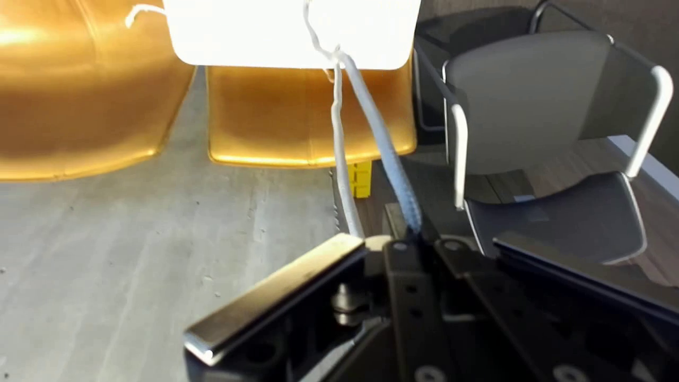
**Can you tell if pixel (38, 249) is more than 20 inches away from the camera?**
Yes

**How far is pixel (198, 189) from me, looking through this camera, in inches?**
29.3 inches

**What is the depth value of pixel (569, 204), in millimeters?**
1251 millimeters

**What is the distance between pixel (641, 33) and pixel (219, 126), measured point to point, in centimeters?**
175.4 centimeters

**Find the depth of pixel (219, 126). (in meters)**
0.675 meters

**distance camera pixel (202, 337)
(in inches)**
3.3 inches

